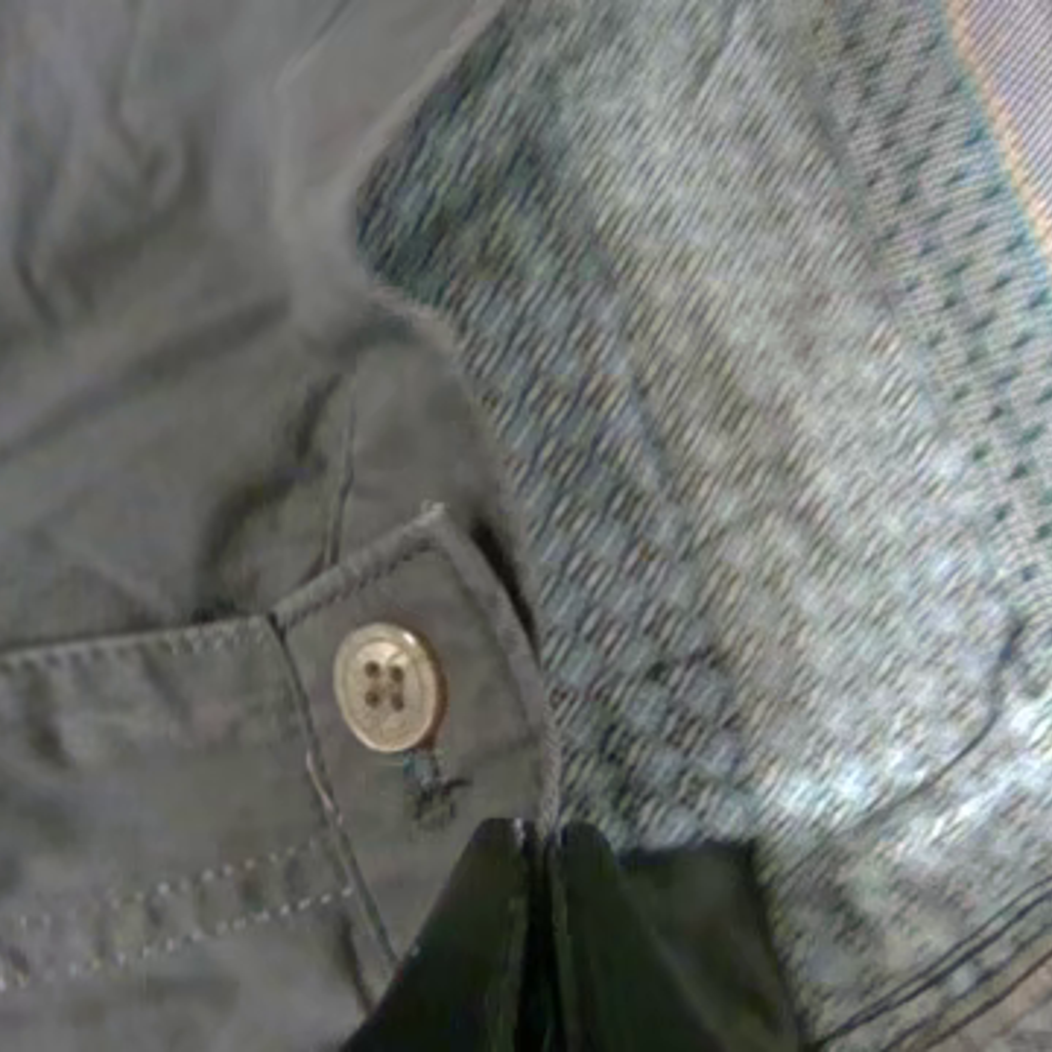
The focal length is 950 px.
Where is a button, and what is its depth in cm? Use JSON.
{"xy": [387, 682], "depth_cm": 13.3}
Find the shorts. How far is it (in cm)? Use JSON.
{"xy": [48, 439], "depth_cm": 14.0}
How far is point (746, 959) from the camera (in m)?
0.14
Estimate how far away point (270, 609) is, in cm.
13.9
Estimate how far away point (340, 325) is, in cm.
15.0
